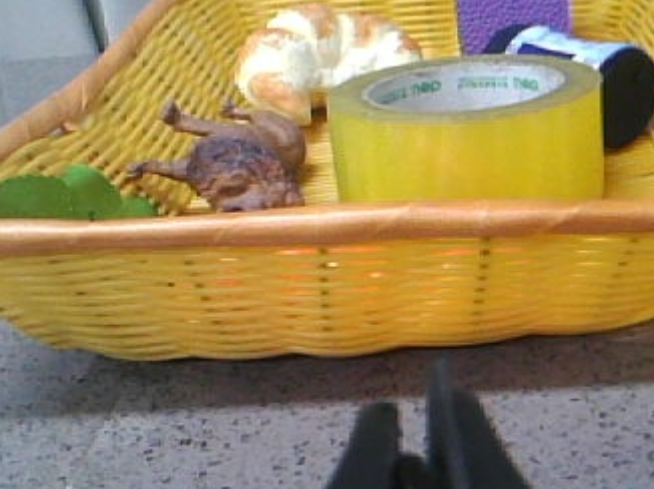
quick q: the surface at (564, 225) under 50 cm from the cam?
Yep.
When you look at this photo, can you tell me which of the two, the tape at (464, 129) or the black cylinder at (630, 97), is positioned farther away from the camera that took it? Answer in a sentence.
Between the tape at (464, 129) and the black cylinder at (630, 97), the one lying at greater depth is the black cylinder.
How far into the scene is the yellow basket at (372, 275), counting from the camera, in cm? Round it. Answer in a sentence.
The yellow basket at (372, 275) appears at a camera distance of 28 cm.
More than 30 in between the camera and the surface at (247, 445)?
Nope.
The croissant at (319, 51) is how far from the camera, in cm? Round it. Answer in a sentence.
Measured from the camera, the croissant at (319, 51) is 52 cm away.
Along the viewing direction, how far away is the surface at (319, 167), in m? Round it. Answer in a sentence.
The surface at (319, 167) appears at a camera distance of 0.47 m.
